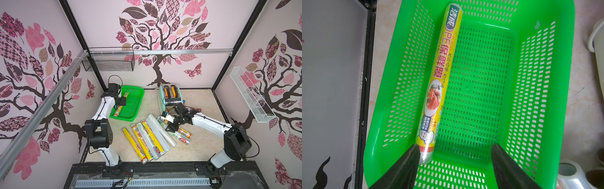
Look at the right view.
estimated 3D distance, point (387, 68) to point (528, 63) ... 24.8 cm
distant one of the yellow roll located at (441, 78), point (482, 85) ... point (482, 85)
viewer distance to the basket located at (531, 82) ... 19.1 cm
